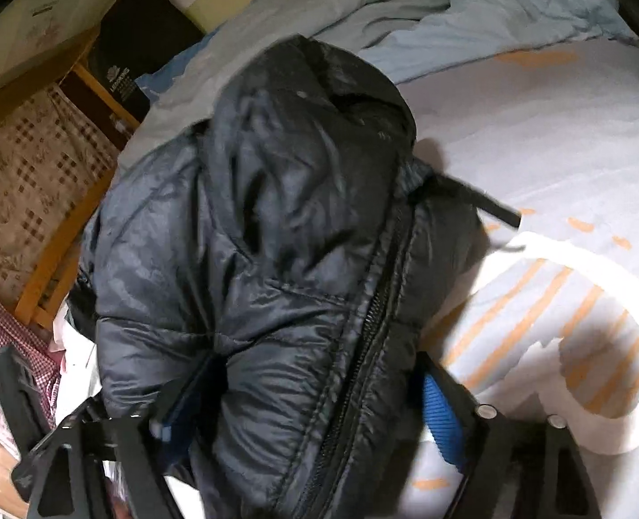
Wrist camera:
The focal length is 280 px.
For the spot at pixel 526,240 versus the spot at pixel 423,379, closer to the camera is the spot at pixel 423,379.
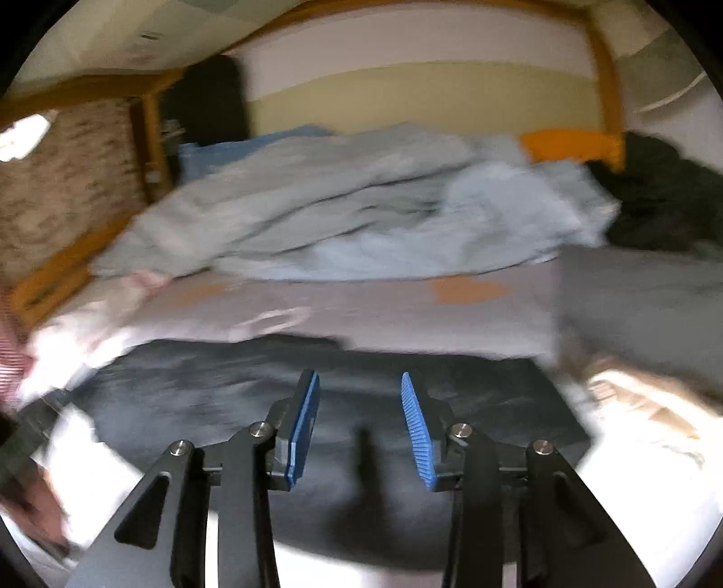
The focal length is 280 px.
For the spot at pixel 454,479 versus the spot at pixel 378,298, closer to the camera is the spot at pixel 454,479.
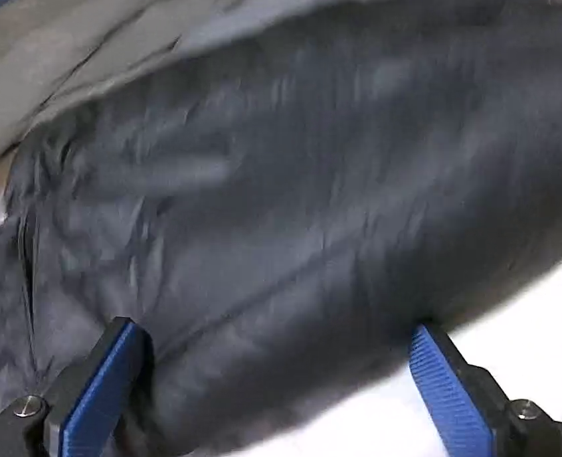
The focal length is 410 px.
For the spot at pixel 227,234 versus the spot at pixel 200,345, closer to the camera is the spot at pixel 200,345.
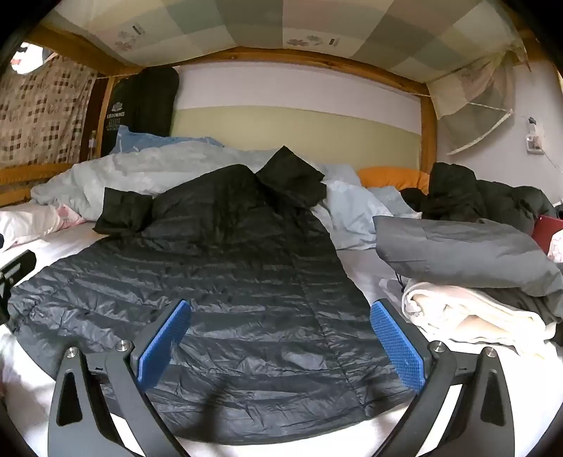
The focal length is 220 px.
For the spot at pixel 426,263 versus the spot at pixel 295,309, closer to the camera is the spot at pixel 426,263.
